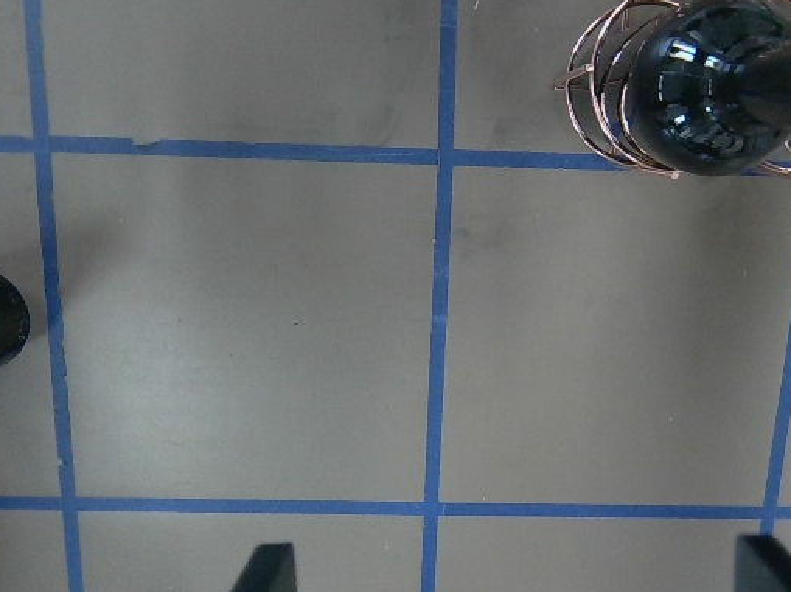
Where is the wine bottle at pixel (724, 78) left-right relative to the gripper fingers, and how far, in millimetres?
About 84mm to the right.

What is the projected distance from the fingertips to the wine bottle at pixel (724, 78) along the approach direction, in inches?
Around 4in forward.

